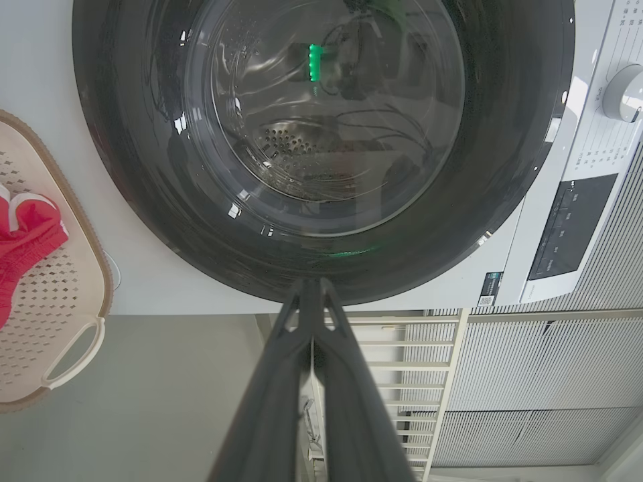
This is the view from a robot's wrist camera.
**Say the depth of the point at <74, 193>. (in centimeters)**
~43.1 cm

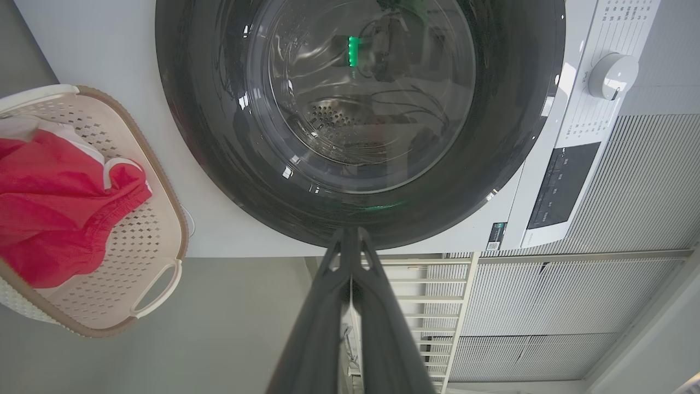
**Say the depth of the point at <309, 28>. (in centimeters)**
~36.0 cm

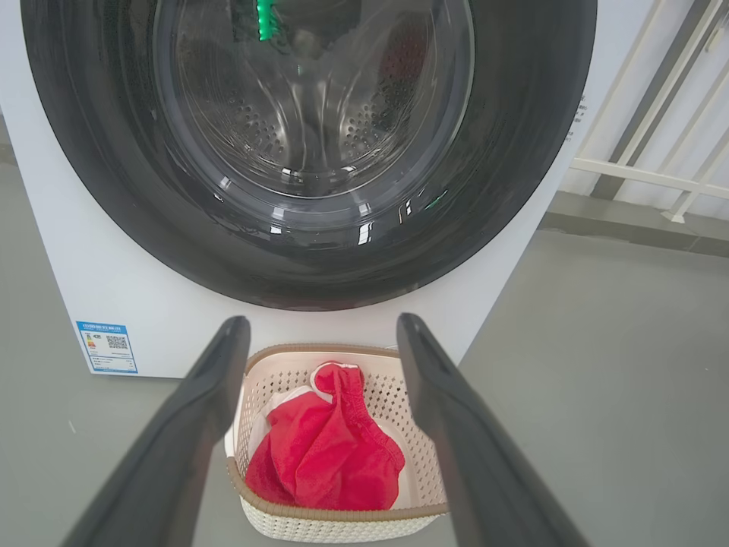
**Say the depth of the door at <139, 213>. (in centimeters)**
~37.6 cm

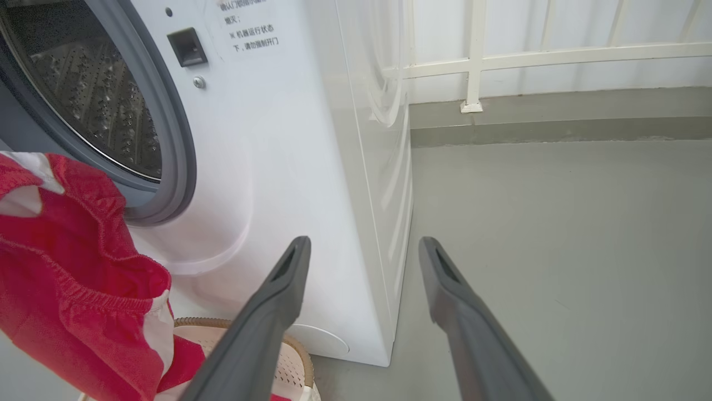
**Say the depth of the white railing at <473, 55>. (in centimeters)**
~94.0 cm

